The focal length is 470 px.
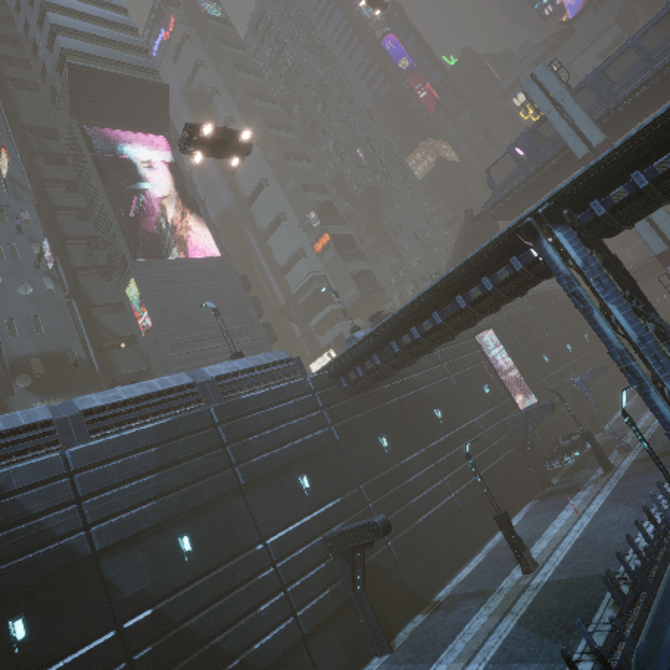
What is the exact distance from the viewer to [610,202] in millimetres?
16104

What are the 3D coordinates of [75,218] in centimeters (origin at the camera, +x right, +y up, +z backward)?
(-2183, 978, -3758)

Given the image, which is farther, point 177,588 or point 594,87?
point 594,87

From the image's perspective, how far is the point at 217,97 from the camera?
68.4 m

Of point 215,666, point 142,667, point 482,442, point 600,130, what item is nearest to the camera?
point 142,667

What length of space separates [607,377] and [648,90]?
26.2m

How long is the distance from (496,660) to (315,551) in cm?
757

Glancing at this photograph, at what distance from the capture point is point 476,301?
19.9 m

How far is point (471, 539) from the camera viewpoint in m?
26.5

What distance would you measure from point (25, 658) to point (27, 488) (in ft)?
15.6

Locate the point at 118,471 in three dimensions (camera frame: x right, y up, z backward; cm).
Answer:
(-794, -498, -1665)

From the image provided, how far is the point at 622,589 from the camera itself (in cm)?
1468

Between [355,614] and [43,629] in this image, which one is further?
[355,614]

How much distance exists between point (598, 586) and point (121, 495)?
1675cm

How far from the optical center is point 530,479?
1292 inches

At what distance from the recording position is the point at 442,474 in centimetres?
2740

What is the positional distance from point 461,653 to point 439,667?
0.91m

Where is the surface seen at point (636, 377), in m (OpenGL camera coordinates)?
(9.83, -1.38, -16.47)

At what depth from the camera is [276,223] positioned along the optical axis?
212 ft

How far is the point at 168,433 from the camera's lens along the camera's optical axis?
60.8ft

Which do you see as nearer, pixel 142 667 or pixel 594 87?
pixel 142 667

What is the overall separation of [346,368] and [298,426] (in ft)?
13.6

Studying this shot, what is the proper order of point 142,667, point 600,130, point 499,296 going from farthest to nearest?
point 600,130
point 499,296
point 142,667
